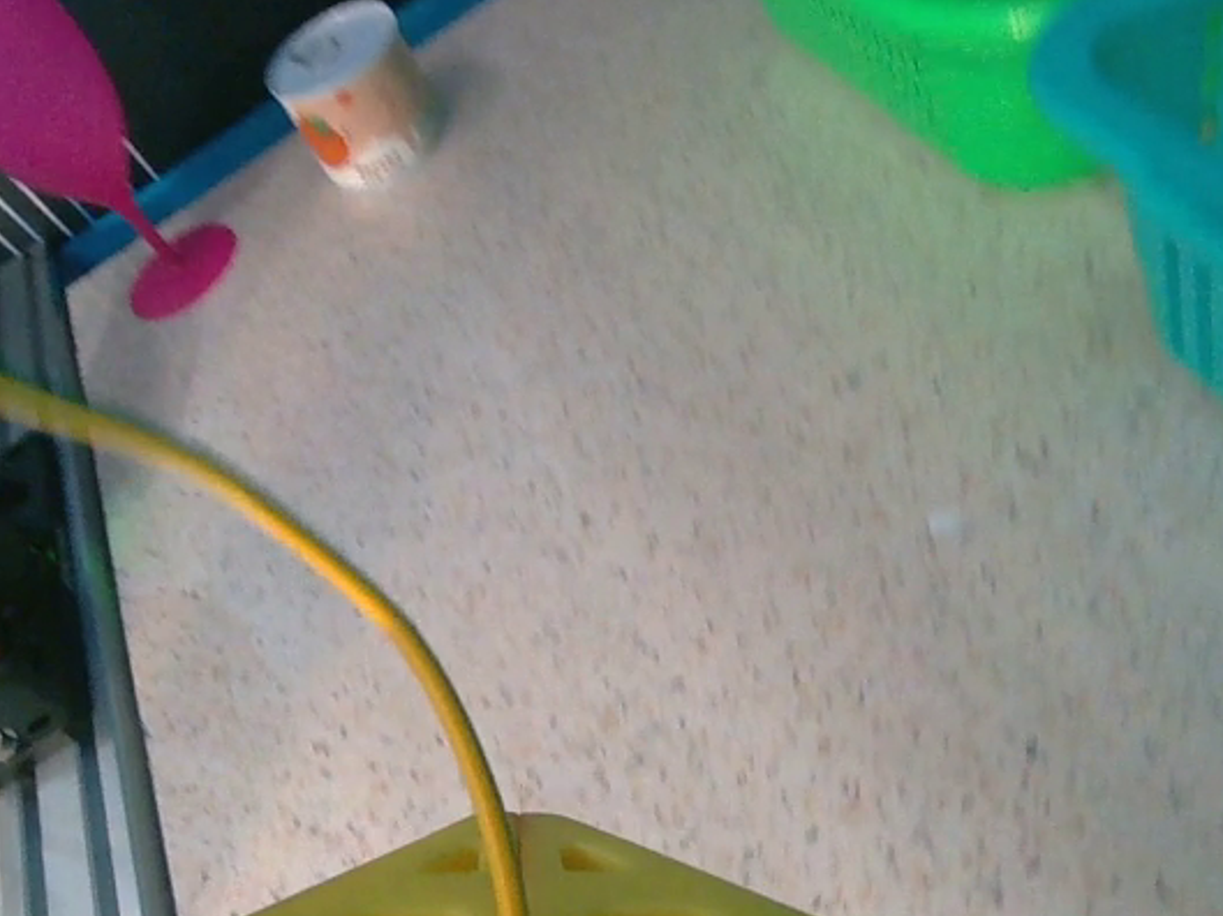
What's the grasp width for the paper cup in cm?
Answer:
It measures about 7.0 centimeters.
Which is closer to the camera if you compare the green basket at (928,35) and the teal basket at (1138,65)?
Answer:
It's the teal basket.
